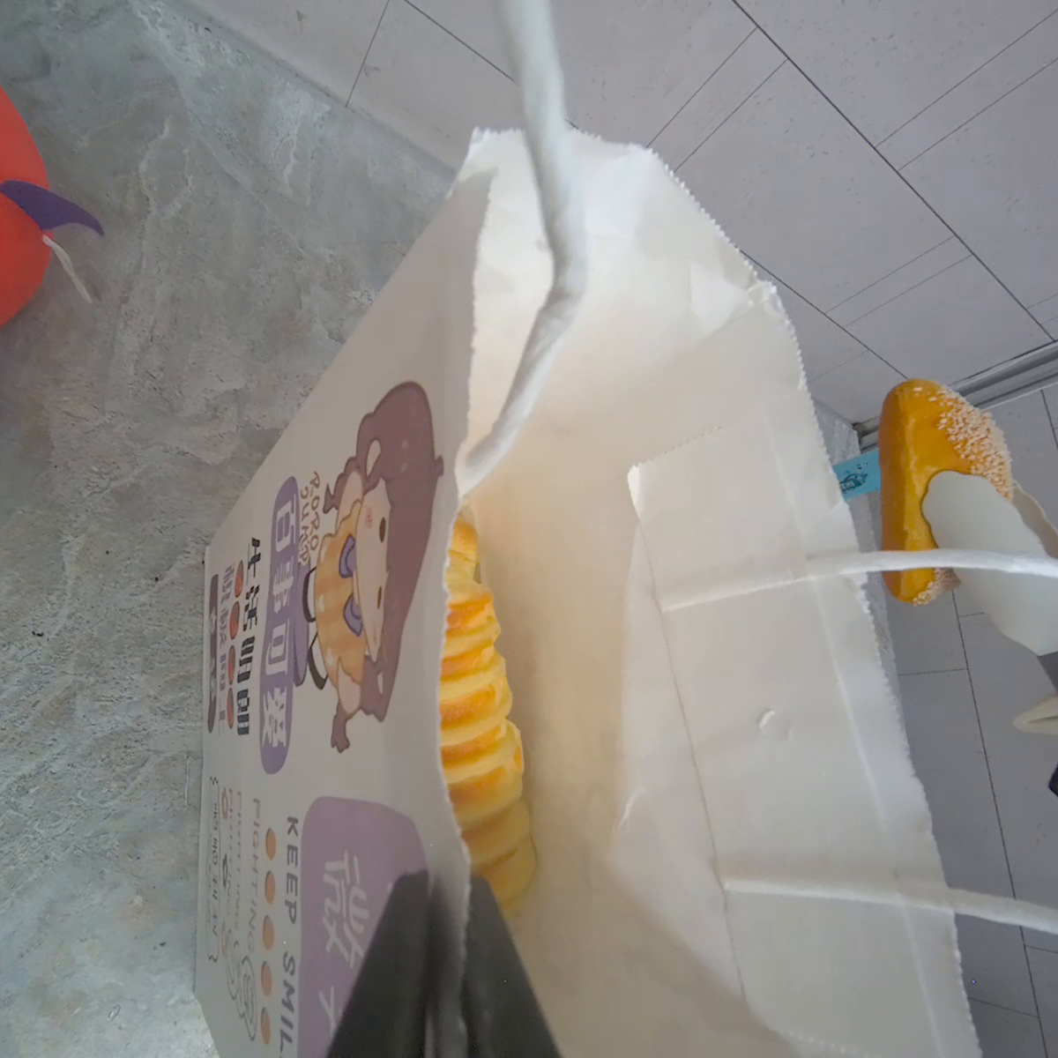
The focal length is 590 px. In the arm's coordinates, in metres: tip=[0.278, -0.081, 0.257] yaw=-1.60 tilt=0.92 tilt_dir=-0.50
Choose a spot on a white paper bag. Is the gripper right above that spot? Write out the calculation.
White paper bag: pixel (715, 740)
Where the gripper would land: (342, 868)
Offset right in the image ≈ 0.134 m
Offset up in the image ≈ 0.026 m
Image right, in the arm's axes = (cos(yaw), sin(yaw)) = (cos(-1.60), sin(-1.60)) = (-0.029, -1.000)
Image up, in the arm's axes = (-sin(yaw), cos(yaw)) = (1.000, -0.029)
Move = offset right · image right + offset up · image up = 0.134 · (-0.029, -1.000) + 0.026 · (1.000, -0.029) = (0.022, -0.135) m
New position = tip + move = (0.278, -0.081) + (0.022, -0.135) = (0.300, -0.216) m
Length of the move = √(0.022² + (-0.135)²) = 0.137 m
Lined up (within 0.02 m)? 0.137 ≥ 0.02, so no
